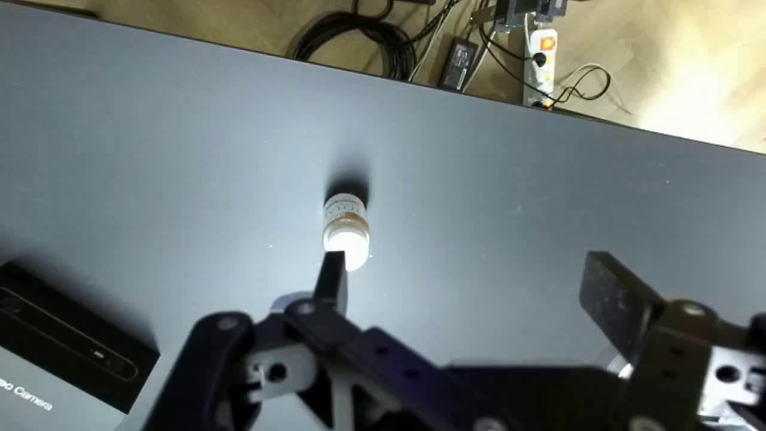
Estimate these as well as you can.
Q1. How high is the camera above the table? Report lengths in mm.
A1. 491mm.

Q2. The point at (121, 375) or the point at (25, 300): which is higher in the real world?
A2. The point at (121, 375).

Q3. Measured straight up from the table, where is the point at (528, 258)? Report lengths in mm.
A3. 0mm.

